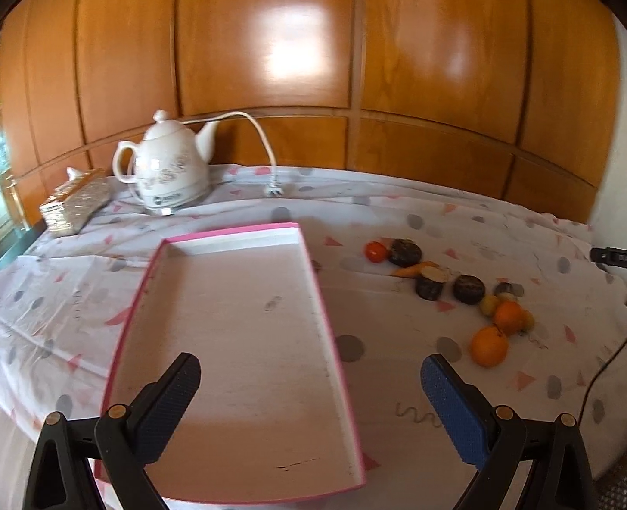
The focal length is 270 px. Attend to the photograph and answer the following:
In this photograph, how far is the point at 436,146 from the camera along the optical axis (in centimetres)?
48.7

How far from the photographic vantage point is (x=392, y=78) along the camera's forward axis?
419 millimetres

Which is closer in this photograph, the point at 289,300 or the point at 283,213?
the point at 289,300

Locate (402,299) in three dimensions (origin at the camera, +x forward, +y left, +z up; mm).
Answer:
(285, -101, -49)

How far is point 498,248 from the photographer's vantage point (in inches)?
15.22

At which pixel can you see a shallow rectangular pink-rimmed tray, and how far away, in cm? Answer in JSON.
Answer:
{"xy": [337, 365], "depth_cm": 17.9}

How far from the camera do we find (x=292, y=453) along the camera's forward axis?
0.481 ft

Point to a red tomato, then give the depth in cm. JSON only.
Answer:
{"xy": [375, 251], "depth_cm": 33.0}

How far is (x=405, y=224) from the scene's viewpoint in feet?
1.384

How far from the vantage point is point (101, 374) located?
17.9cm

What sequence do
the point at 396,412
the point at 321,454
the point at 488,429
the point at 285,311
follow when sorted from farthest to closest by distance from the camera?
the point at 285,311, the point at 396,412, the point at 321,454, the point at 488,429

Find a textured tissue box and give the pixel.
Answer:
(75, 204)

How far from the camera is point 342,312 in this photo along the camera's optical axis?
26.4cm

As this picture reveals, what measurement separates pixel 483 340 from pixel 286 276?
223mm

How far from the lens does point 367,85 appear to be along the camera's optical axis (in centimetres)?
43.6

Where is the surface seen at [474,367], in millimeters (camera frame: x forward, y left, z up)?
(207, -158, -106)

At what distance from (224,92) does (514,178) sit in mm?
687

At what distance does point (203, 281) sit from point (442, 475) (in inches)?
12.17

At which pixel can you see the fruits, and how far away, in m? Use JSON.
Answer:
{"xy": [489, 345], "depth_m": 0.199}

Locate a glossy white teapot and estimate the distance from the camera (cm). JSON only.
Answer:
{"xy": [167, 177], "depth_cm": 41.2}

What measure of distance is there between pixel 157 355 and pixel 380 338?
21.5cm

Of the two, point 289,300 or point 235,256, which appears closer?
point 289,300
